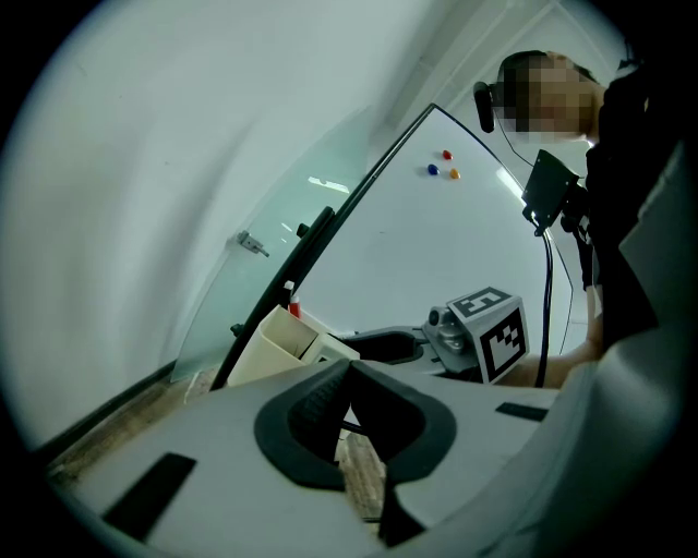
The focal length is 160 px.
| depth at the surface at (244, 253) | 794 millimeters |
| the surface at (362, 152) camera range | 1199 millimeters |
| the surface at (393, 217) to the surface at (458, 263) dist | 165 millimeters |
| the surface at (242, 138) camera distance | 385 millimeters |
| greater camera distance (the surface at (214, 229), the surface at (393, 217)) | the surface at (214, 229) |
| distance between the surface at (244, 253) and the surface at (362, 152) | 1228 millimeters |
